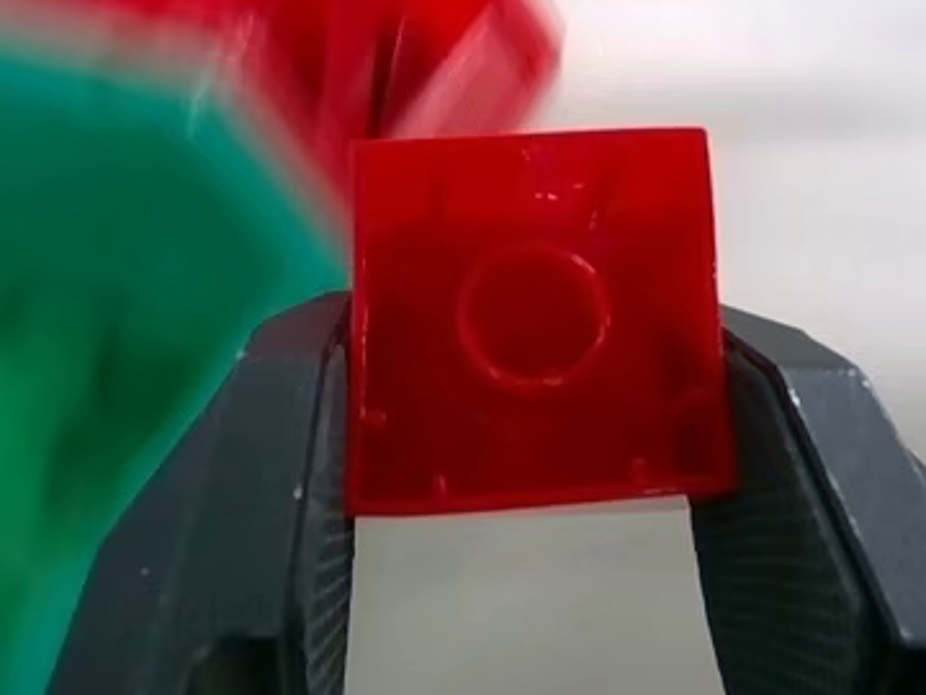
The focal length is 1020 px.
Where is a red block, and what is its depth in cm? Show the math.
Position in the image: (531, 320)
Endpoints: (519, 131), (544, 506)
Span in the image = sqrt((544 - 519)^2 + (506 - 131)^2) = 376 px
Actual span: about 3.5 cm
Depth = focal length * actual span / span in the image = 1020 * 3.5 / 376 = 9.5 cm
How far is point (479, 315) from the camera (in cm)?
9.3
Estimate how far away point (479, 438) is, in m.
0.09
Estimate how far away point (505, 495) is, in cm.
9.0
